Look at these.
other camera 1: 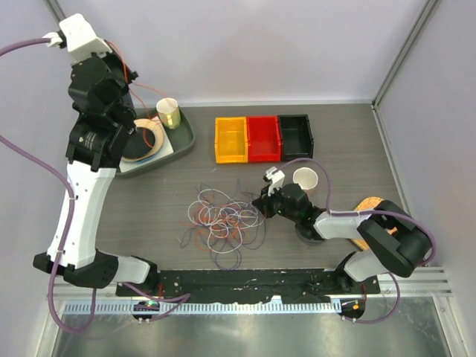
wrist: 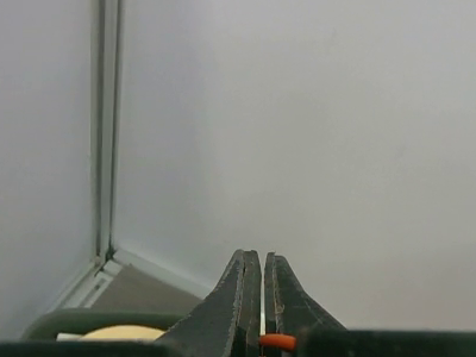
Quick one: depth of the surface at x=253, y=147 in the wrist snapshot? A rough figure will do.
approximately 0.63 metres
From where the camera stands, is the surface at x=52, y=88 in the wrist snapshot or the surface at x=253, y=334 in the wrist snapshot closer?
the surface at x=253, y=334 in the wrist snapshot
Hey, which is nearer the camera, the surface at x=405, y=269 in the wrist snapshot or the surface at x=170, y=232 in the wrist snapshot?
the surface at x=405, y=269 in the wrist snapshot
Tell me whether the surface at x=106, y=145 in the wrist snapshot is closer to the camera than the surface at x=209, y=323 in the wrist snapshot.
nope
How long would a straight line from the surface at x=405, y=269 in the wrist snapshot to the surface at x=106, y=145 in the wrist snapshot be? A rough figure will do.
approximately 0.47 metres
